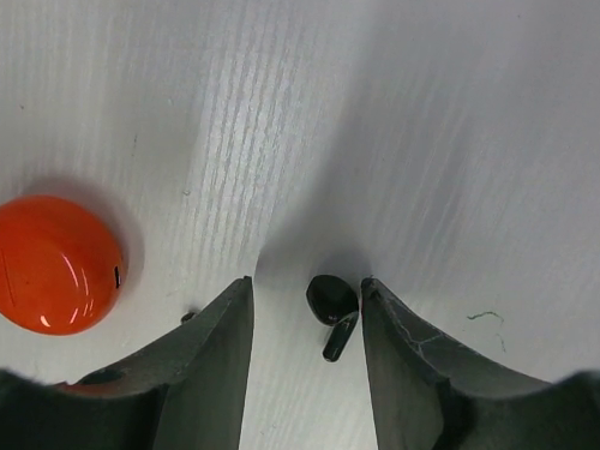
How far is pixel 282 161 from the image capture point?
0.141m

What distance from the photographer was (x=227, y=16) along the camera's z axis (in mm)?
129

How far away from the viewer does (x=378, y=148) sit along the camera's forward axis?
0.134 metres

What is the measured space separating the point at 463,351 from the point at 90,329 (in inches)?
5.73

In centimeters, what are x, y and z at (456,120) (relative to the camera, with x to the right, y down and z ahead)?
(4.3, -2.8, 12.7)

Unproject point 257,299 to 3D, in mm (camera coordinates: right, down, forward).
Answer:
(-14, 25, 160)

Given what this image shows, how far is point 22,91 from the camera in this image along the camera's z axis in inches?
5.86

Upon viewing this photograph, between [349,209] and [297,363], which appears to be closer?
[349,209]

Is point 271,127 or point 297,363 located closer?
point 271,127

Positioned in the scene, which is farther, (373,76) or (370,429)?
(370,429)

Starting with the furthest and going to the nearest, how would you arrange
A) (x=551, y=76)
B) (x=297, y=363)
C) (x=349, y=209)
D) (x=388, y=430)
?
(x=297, y=363), (x=349, y=209), (x=551, y=76), (x=388, y=430)

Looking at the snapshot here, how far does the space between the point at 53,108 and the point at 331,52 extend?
3.52 inches

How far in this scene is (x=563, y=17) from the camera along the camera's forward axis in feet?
0.371

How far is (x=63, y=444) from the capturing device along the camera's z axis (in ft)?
0.131

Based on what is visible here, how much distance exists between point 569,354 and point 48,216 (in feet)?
0.559

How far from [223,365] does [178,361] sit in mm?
17

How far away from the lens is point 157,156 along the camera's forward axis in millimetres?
148

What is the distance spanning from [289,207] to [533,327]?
8.5cm

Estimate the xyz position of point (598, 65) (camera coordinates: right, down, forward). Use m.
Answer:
(0.075, -0.040, 0.115)

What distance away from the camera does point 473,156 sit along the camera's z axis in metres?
0.129

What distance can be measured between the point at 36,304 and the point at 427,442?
0.449 feet

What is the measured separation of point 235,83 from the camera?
0.443 feet

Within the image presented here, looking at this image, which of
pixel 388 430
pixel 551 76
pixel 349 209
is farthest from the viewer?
pixel 349 209
